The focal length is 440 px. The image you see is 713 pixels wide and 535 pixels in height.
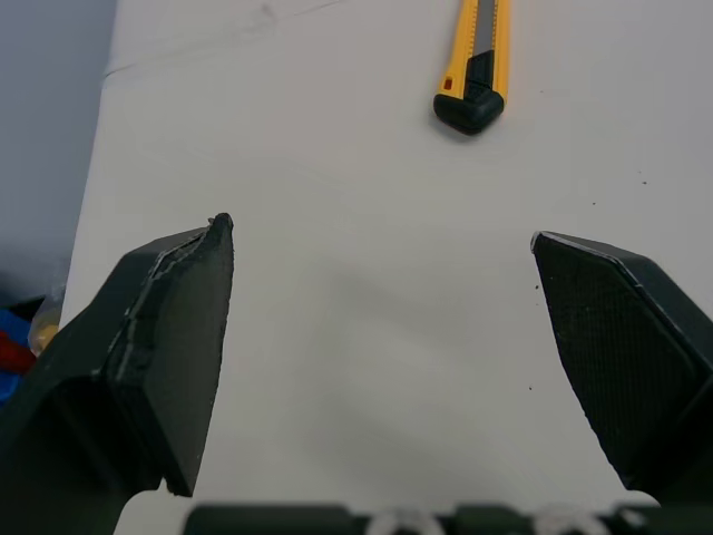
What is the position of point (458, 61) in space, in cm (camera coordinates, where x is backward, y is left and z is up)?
(-24.9, -5.8, 11.7)

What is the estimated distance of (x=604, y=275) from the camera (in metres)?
0.073

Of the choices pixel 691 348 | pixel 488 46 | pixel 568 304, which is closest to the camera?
pixel 691 348

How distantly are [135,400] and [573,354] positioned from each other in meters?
0.076

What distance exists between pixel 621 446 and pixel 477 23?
0.260 m

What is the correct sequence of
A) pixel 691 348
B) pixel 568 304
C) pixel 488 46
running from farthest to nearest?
pixel 488 46 > pixel 568 304 > pixel 691 348

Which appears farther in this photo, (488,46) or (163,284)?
(488,46)

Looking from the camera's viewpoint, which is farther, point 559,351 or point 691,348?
point 559,351

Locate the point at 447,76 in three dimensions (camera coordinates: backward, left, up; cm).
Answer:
(-24.5, -5.1, 10.7)

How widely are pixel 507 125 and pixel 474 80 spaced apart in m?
0.032

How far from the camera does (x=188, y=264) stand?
0.071 metres

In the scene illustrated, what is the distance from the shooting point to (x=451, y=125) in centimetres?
23.8

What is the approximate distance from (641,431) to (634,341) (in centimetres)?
1.4

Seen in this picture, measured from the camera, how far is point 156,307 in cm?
6.1

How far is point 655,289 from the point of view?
6.6cm

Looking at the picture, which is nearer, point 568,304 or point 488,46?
point 568,304

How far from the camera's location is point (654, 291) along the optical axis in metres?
0.066

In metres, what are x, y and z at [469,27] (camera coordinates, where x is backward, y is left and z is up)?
(-0.261, -0.068, 0.144)

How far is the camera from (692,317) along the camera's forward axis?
0.203ft

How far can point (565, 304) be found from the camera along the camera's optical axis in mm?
88

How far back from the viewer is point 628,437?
0.223ft

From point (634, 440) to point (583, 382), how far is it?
1.5 centimetres

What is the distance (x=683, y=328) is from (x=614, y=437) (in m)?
0.023
